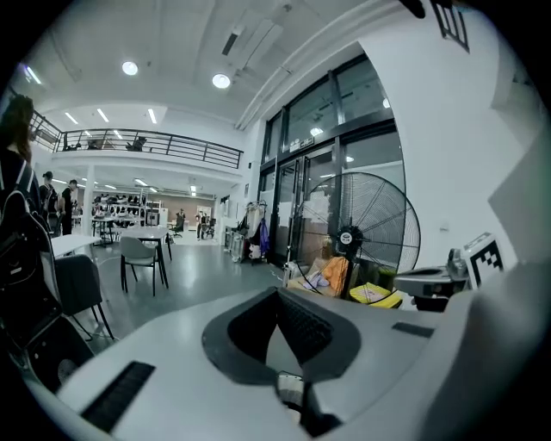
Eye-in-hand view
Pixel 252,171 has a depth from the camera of 3.99 m.
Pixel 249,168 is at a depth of 4.18 m.
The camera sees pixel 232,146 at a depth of 4.75 m.
